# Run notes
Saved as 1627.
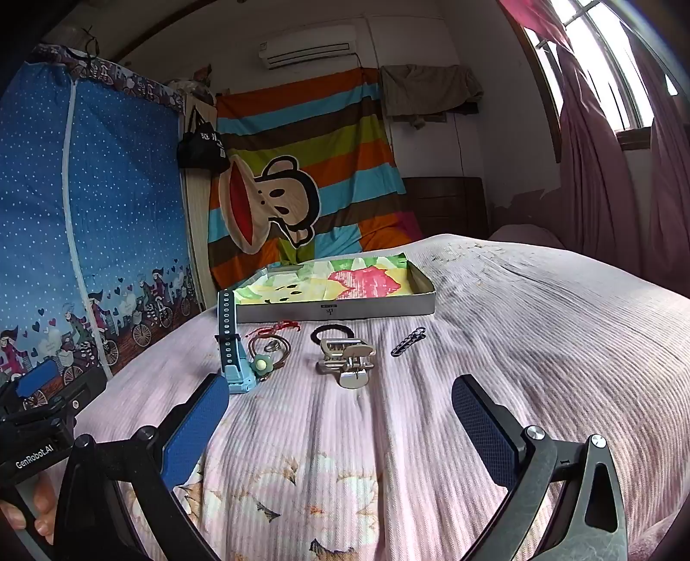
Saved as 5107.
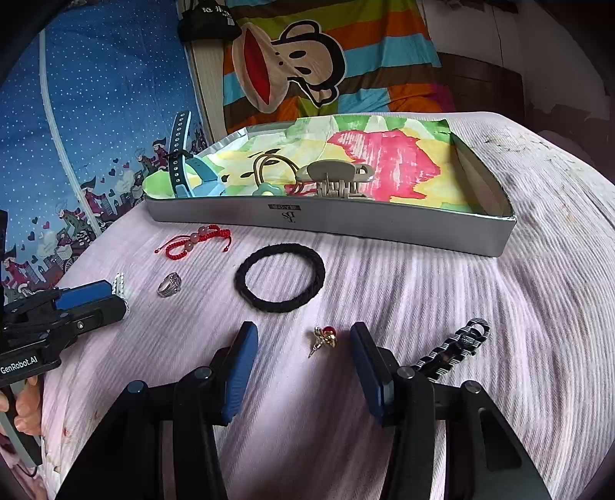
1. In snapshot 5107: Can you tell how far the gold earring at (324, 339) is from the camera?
11.0 centimetres
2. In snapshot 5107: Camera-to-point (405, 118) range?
27.4 centimetres
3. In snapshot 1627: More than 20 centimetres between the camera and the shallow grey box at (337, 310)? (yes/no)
yes
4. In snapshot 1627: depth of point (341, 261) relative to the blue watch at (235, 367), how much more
37.1 centimetres
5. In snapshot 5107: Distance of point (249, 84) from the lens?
100.9 centimetres
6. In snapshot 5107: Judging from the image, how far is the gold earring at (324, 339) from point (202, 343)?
6.5 centimetres
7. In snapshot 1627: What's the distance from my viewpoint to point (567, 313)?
23.9 centimetres
